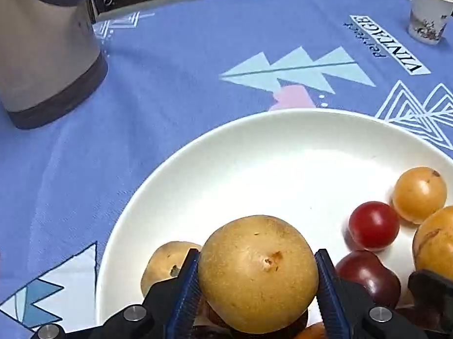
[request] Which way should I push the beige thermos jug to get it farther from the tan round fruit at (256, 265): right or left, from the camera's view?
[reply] left
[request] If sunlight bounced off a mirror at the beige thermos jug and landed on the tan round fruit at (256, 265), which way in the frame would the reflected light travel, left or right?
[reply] right
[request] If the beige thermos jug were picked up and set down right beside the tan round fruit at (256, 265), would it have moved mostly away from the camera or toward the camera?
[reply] toward the camera
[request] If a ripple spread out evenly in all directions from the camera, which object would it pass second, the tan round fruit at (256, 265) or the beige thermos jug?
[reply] the beige thermos jug
